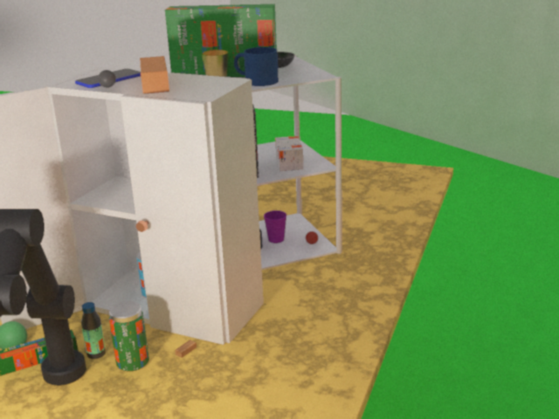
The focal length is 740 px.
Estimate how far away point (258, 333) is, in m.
1.820
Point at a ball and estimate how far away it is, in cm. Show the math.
Location: (12, 334)
Opposite edges: (13, 321), (13, 346)
Apparent size = 346 - 321 = 25 px
Real size: about 5.8 cm
Depth = focal length * real size / apparent size = 740 * 5.8 / 25 = 171.7 cm
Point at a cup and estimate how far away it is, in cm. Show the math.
Location: (275, 225)
Opposite edges: (275, 210), (275, 243)
Apparent size = 243 - 210 = 33 px
Real size: about 10.1 cm
Depth = focal length * real size / apparent size = 740 * 10.1 / 33 = 226.5 cm
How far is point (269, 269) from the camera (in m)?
2.109
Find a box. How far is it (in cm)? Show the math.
Location: (289, 154)
Opposite edges: (276, 154), (302, 152)
Apparent size = sqrt((302 - 276)^2 + (154 - 152)^2) = 26 px
Real size: about 7.3 cm
Depth = focal length * real size / apparent size = 740 * 7.3 / 26 = 207.8 cm
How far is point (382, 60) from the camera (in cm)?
578.0
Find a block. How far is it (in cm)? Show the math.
Location: (154, 75)
Opposite edges: (141, 76), (167, 73)
Apparent size = sqrt((167 - 141)^2 + (76 - 73)^2) = 26 px
Real size: about 5.6 cm
Depth = focal length * real size / apparent size = 740 * 5.6 / 26 = 159.4 cm
